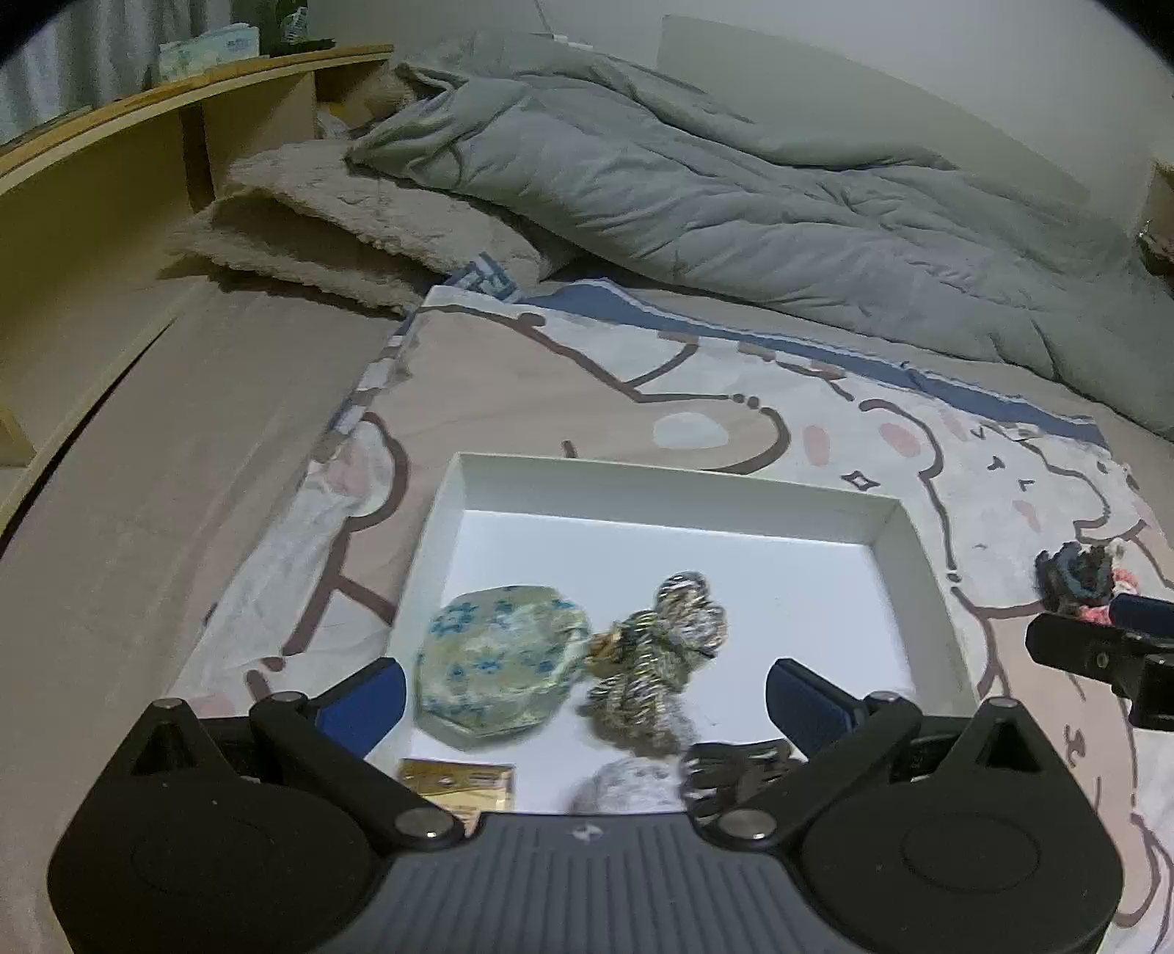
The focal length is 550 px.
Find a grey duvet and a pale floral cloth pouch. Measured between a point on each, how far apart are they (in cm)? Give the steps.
Grey duvet: at (882, 240), depth ~ 63.8 cm
Pale floral cloth pouch: at (503, 654), depth ~ 26.4 cm
Offset across the image ~ 68.8 cm
Depth offset = 63.8 - 26.4 = 37.4 cm
Distance = sqrt(offset across the image**2 + depth offset**2) = sqrt(68.8**2 + 37.4**2) = 78.3 cm
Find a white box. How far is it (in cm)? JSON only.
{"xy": [821, 577], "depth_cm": 35.4}
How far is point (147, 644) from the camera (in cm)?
26.8
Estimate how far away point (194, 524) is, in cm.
33.4
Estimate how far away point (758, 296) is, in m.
0.63
